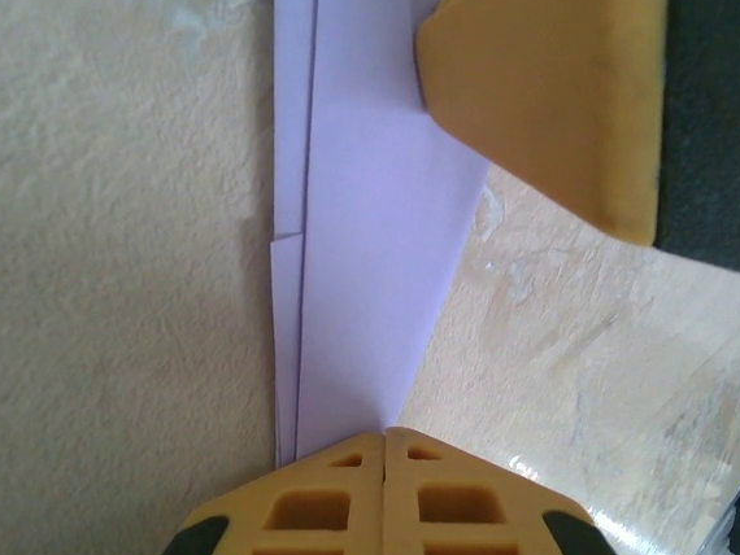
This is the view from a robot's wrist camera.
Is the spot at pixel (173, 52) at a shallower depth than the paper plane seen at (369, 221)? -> Yes.
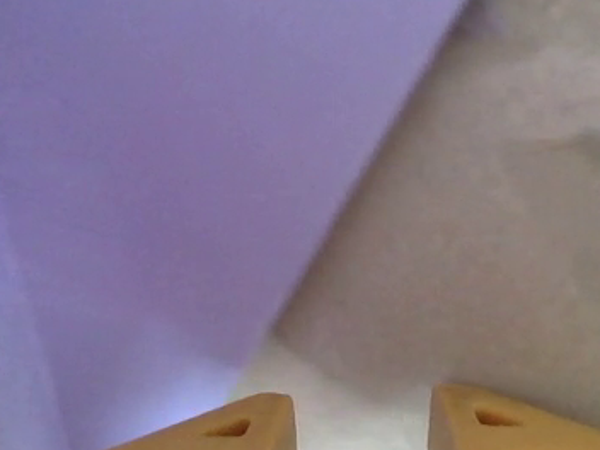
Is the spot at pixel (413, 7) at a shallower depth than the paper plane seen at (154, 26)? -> Yes.
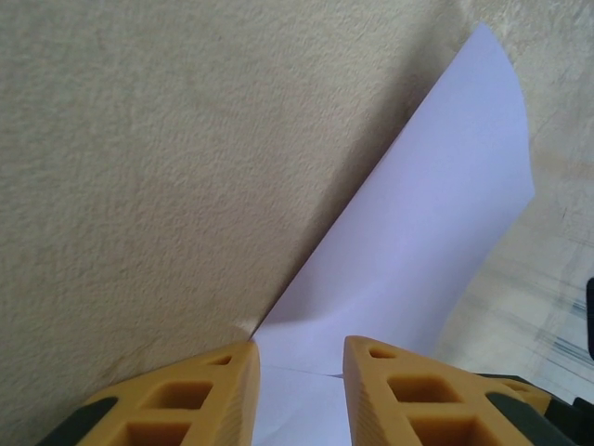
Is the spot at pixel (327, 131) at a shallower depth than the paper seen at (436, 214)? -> Yes.
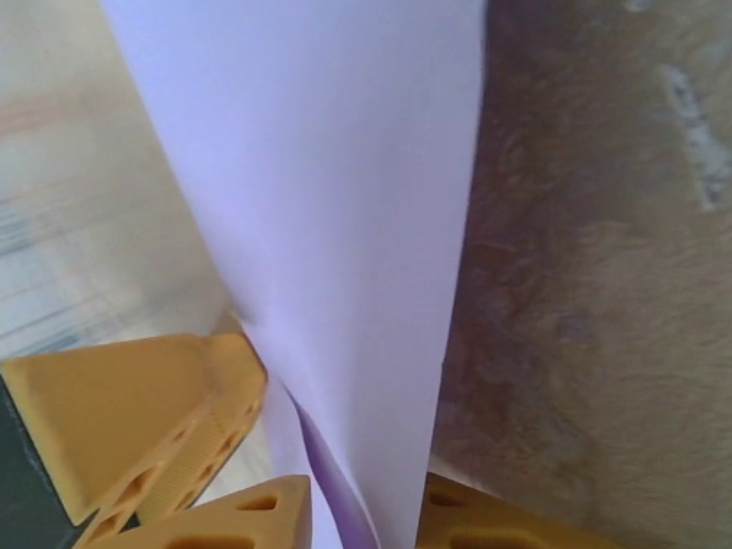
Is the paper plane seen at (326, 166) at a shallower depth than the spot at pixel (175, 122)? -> Yes.
